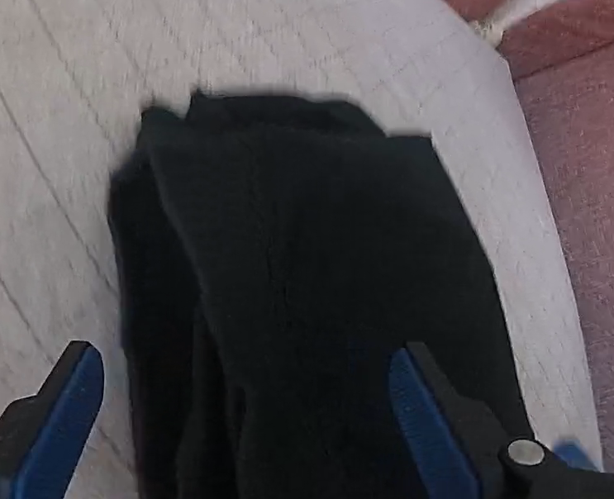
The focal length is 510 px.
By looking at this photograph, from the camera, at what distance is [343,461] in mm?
144

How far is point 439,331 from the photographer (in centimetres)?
19.8

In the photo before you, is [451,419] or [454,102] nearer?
[451,419]

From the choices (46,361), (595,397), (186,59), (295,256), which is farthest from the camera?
(595,397)

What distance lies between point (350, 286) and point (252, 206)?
4.5 cm

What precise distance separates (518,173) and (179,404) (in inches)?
19.95

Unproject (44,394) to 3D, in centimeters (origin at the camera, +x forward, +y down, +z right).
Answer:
(8.6, 2.9, -4.9)

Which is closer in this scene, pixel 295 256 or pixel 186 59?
pixel 295 256

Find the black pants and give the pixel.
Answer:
(300, 321)

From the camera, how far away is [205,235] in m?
0.153

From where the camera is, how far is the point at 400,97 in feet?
1.257

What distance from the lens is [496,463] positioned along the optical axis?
7.6cm

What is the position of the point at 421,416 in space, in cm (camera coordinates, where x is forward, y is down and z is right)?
(9.7, 3.3, 2.3)

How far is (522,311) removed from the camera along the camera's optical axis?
1.378 ft

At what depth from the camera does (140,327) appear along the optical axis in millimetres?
161

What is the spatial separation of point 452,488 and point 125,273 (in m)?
0.128

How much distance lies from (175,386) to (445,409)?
93 millimetres

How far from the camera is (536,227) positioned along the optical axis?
525 mm
